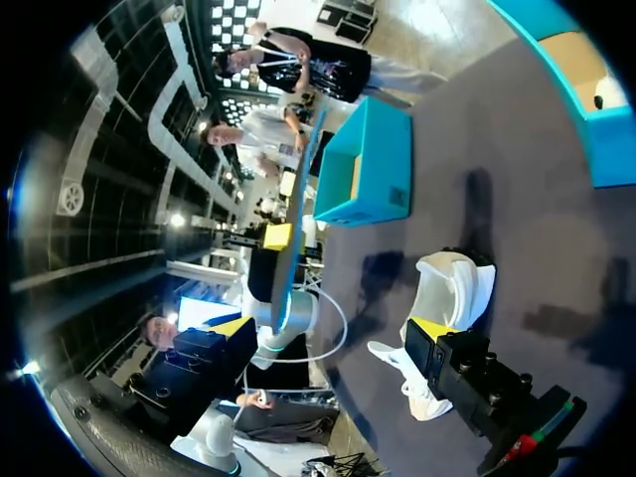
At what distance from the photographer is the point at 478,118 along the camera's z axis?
268mm

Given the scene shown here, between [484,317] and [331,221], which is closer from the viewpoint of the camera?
[484,317]

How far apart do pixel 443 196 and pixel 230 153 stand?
787.9 cm

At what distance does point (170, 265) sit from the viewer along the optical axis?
4863 mm

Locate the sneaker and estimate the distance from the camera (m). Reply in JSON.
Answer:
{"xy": [447, 288], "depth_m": 0.258}

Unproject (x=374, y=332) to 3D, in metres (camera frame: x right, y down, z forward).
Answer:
(0.113, 0.237, 0.520)

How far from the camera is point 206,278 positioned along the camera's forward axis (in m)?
5.173

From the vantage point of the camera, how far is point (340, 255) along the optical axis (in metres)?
0.829

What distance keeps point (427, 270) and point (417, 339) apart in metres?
0.187

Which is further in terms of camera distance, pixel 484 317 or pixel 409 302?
pixel 409 302

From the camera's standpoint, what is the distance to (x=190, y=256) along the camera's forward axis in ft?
19.152

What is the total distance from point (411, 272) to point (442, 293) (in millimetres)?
167

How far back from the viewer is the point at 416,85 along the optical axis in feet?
2.816

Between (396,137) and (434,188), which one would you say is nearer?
(434,188)

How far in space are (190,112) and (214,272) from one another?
4.956m

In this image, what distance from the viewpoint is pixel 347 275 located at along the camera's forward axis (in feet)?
2.423

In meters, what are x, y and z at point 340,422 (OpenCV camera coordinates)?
(0.105, 2.302, 1.968)

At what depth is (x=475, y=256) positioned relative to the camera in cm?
28.0
